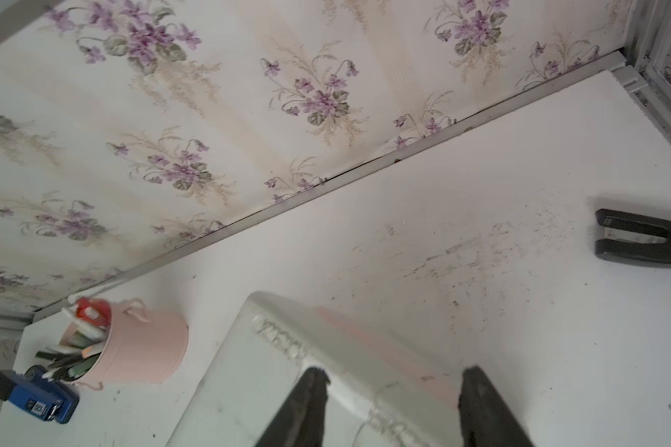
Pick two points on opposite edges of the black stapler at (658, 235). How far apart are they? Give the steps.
Real span ≈ 4.4 cm
Endpoints: (654, 265), (661, 219)
Apparent span = √((661 - 654)² + (265 - 219)²) = 47 px
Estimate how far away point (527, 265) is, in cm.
39.9
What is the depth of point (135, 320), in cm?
45.4
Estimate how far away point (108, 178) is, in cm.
48.0
